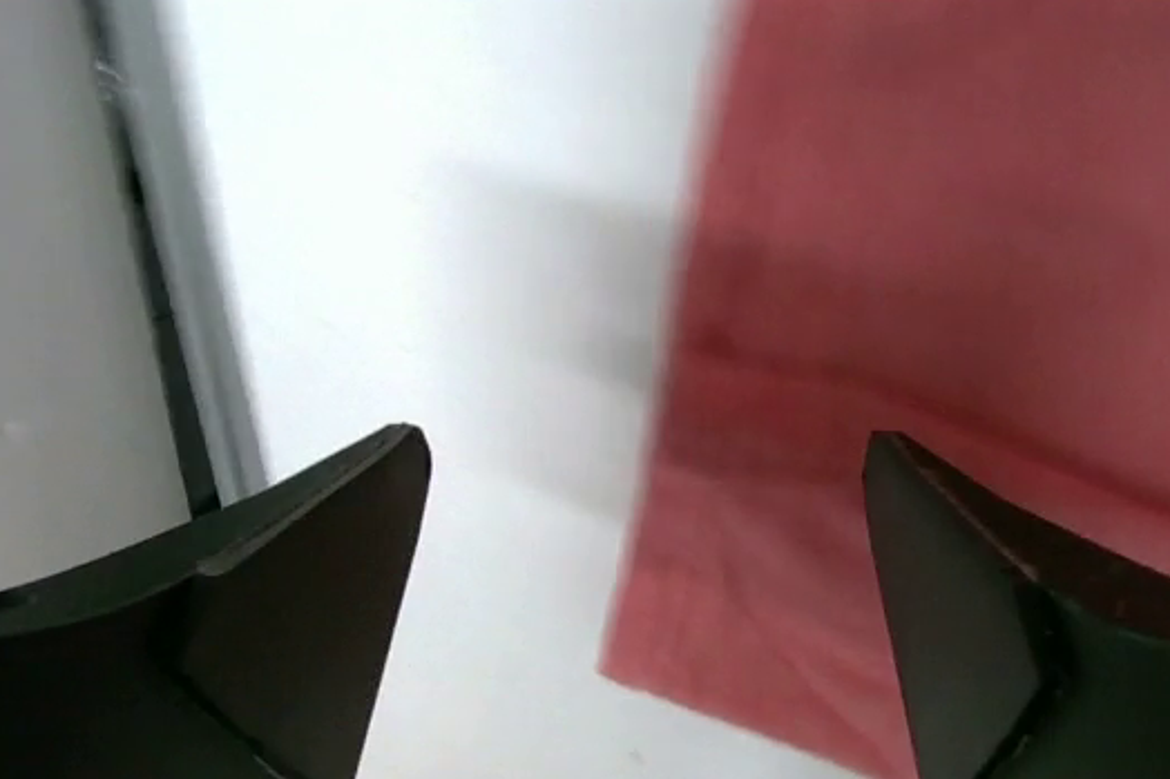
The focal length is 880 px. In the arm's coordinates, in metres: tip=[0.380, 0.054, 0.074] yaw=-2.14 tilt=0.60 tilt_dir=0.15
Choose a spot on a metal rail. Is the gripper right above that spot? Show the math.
Metal rail: at (152, 208)
Where the gripper would land: (764, 312)
Gap right in the image ≈ -0.221 m
Gap up in the image ≈ -0.003 m
Image right, in the arm's axes = (cos(yaw), sin(yaw)) = (cos(-2.14), sin(-2.14)) = (-0.539, -0.842)
Image up, in the arm's axes = (-sin(yaw), cos(yaw)) = (0.842, -0.539)
Move = gap right * image right + gap up * image up = -0.221 * (-0.539, -0.842) + (-0.003) * (0.842, -0.539) = (0.117, 0.188) m
Target = tip + move = (0.380, 0.054) + (0.117, 0.188) = (0.497, 0.242) m
Distance to move = sqrt(0.117^2 + 0.188^2) = 0.221 m
Lined up (within 0.02 m)? 0.221 >= 0.02, so no
